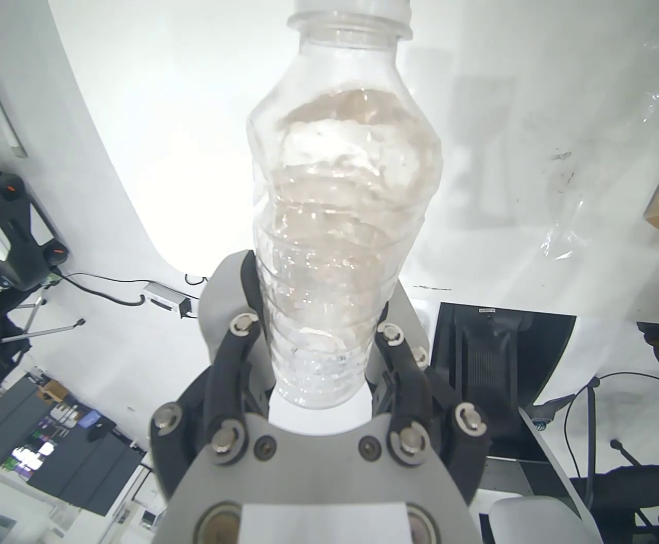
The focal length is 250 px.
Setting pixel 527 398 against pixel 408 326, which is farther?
pixel 527 398

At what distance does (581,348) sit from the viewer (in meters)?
0.57

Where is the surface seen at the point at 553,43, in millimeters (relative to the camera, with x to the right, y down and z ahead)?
(139, -138, 126)

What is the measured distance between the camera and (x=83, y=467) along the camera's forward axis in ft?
11.57

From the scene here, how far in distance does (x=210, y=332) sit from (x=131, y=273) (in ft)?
5.63

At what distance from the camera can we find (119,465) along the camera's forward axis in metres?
3.99

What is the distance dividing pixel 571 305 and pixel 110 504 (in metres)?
6.46

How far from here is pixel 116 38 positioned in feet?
0.62

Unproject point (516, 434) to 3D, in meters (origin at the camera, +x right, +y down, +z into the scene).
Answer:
(0.528, 0.429, 0.621)

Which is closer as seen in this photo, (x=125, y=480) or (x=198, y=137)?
(x=198, y=137)

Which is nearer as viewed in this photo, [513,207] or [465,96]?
[465,96]

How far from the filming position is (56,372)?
305.3 centimetres

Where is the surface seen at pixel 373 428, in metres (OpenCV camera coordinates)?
(0.014, 0.039, 0.062)

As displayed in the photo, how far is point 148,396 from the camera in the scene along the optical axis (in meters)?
2.70

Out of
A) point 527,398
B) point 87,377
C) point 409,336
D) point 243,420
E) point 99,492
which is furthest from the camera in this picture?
point 99,492

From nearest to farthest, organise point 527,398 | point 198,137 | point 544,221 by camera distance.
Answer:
1. point 544,221
2. point 198,137
3. point 527,398

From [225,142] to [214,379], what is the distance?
0.22 meters

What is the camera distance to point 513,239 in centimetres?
20.6

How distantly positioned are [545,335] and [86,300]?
2.68 meters

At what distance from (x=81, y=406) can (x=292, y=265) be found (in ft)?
18.68

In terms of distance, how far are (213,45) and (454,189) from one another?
21.9cm

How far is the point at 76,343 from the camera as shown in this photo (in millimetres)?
2370

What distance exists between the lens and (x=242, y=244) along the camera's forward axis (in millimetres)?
293
